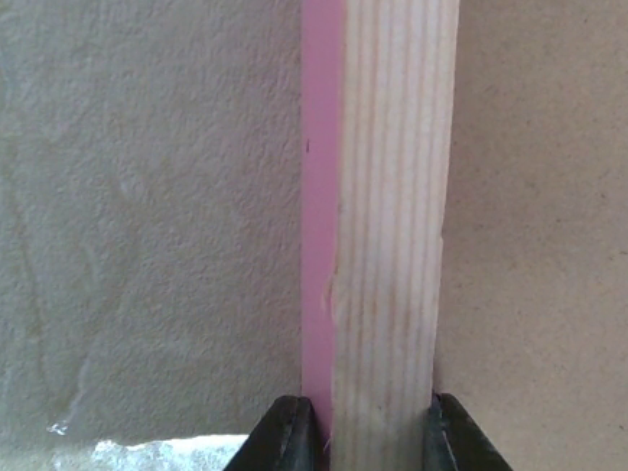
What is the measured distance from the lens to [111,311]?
8.8cm

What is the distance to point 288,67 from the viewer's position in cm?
8.3

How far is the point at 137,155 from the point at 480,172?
0.053 metres

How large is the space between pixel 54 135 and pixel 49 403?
0.135ft

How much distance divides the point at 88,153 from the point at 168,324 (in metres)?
0.028

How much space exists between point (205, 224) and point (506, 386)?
0.202 feet

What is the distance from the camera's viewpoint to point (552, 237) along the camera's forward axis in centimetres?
9.6

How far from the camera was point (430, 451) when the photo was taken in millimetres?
79

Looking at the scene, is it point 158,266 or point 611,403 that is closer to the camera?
point 158,266

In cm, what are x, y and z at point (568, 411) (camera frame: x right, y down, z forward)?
(4.9, 3.4, 10.6)

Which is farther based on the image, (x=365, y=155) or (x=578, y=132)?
(x=578, y=132)

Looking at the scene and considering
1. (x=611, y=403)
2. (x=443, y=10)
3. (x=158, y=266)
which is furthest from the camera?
(x=611, y=403)

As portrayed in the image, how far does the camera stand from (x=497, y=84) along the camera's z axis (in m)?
0.086

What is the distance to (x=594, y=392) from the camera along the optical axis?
10.6cm

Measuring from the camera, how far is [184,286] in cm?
8.9

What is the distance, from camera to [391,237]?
0.071 meters

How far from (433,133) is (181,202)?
39mm

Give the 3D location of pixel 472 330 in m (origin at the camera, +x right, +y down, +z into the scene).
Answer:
(0.028, 0.017, 0.098)

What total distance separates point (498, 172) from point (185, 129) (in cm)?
5.0

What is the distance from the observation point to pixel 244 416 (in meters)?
0.099

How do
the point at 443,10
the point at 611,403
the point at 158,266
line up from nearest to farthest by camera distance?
the point at 443,10 → the point at 158,266 → the point at 611,403

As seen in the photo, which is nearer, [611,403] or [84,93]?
[84,93]

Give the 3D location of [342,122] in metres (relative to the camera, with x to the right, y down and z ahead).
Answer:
(0.003, -0.013, 0.066)
